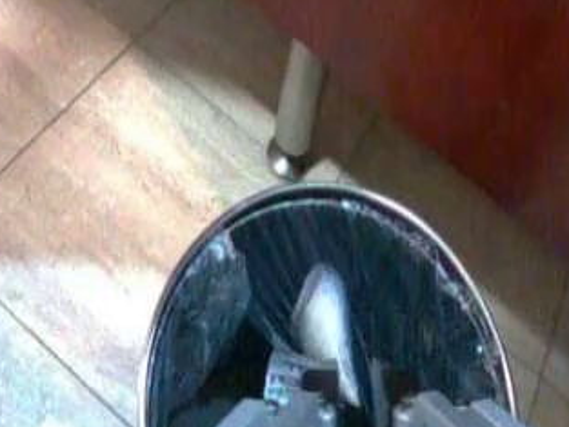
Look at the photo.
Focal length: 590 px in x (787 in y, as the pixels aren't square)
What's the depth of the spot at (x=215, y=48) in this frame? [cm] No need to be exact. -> 81 centimetres.
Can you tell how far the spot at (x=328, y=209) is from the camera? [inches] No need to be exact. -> 16 inches.
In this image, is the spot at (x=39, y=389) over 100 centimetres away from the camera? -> Nope.
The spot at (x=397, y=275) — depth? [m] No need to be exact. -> 0.41 metres.
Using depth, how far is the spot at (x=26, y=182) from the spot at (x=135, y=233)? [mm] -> 130 millimetres.
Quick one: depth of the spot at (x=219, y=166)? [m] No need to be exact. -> 0.74 metres.
